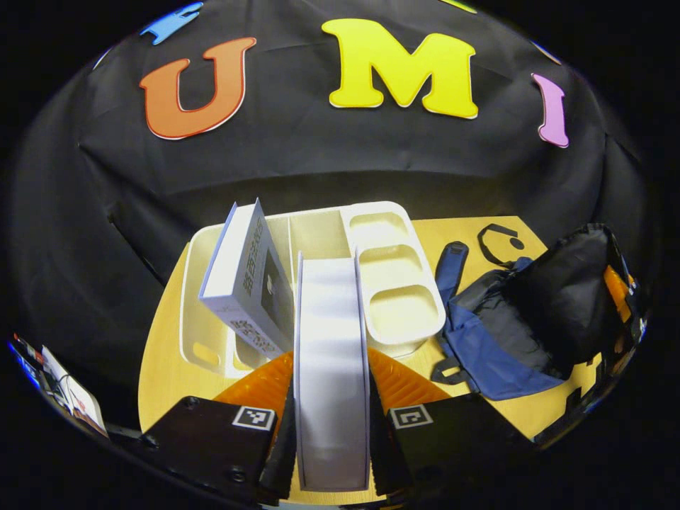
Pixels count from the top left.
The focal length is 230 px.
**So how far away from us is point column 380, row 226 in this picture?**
approx. 13.1 inches

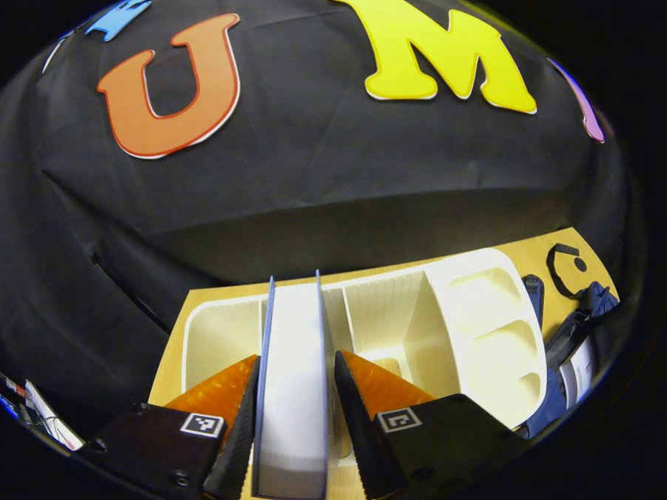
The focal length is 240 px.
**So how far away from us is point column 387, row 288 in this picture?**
approx. 8.9 inches

